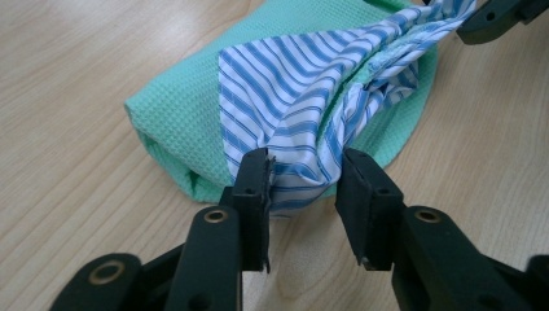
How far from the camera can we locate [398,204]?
0.072 metres

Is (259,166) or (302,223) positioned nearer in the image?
(259,166)

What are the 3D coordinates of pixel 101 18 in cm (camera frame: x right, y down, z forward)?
(-13.4, -10.6, 21.6)

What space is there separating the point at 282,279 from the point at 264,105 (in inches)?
3.15

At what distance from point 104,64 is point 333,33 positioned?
0.155 meters

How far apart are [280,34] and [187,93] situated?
69mm

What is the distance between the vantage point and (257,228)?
0.075 m

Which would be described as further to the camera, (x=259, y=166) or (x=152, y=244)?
(x=152, y=244)

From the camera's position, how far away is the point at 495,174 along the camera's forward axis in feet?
0.458

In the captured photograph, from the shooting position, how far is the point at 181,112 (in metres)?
0.133

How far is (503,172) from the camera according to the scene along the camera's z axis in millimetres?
140

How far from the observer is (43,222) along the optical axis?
141 mm

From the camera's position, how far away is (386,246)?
0.076m

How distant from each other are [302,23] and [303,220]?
119mm

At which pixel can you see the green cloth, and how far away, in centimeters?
(181, 109), 13.3 centimeters

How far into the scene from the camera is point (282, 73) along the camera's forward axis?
153mm

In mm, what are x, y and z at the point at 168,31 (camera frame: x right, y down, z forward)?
(-77, -90, 204)

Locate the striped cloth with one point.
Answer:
(291, 97)

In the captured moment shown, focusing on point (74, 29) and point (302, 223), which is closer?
point (302, 223)
